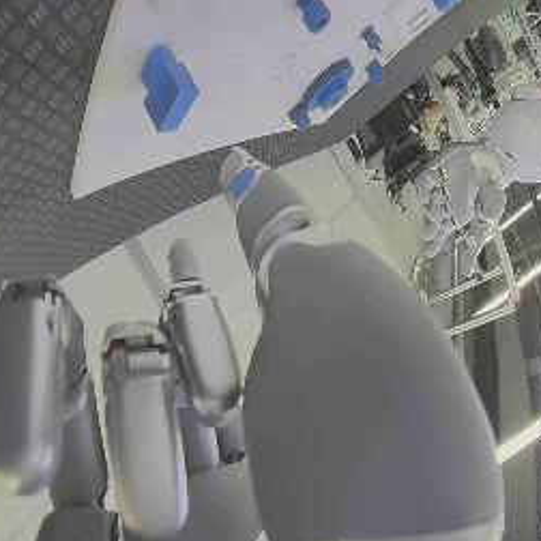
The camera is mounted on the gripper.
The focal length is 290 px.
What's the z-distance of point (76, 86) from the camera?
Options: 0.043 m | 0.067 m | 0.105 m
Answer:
0.105 m
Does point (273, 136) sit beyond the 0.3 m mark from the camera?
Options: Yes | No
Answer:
Yes
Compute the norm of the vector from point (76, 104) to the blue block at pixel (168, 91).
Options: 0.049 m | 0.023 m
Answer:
0.049 m
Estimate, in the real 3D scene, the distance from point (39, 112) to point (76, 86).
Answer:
0.019 m
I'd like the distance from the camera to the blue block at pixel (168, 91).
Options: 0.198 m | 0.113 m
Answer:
0.113 m
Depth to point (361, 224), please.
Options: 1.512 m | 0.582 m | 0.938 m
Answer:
1.512 m
